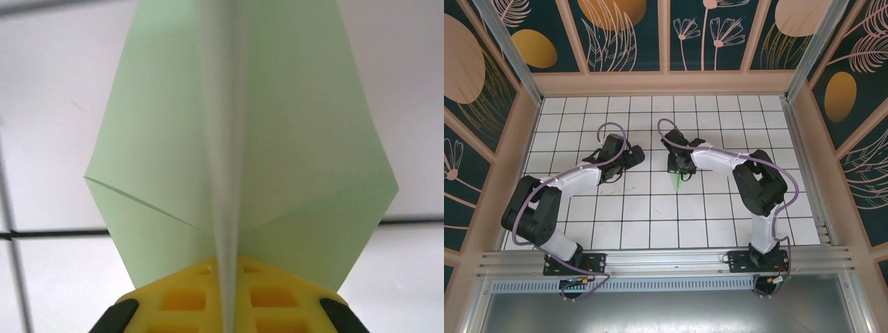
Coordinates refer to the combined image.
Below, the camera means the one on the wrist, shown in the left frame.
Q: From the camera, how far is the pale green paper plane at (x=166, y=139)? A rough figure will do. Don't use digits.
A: eleven centimetres
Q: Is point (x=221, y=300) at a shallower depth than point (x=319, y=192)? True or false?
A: true
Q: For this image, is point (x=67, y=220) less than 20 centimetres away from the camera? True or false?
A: true
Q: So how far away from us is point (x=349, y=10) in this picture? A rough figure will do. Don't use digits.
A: ten centimetres
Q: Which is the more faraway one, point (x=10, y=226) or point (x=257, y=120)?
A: point (x=10, y=226)
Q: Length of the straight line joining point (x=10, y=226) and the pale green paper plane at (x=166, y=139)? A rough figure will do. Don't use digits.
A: nine centimetres
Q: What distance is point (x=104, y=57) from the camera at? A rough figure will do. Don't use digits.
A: eleven centimetres
